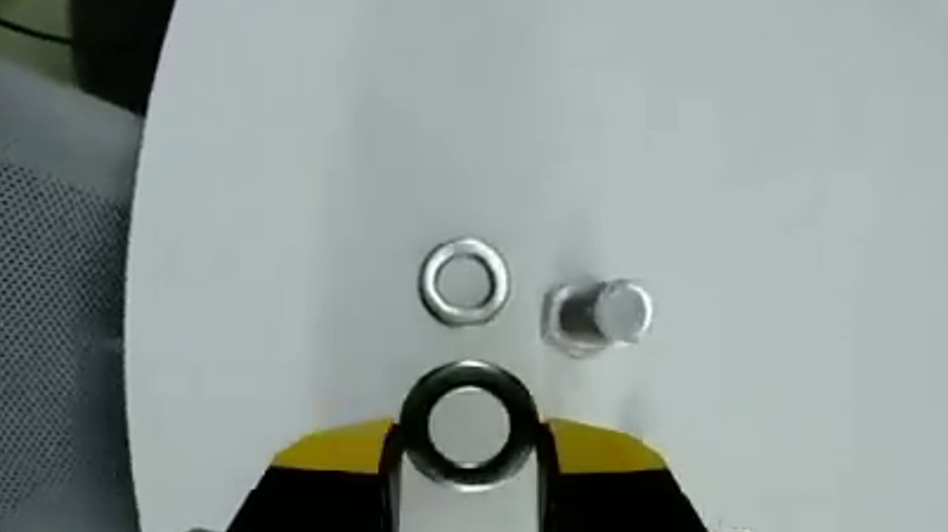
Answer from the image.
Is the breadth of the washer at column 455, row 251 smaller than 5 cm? Yes
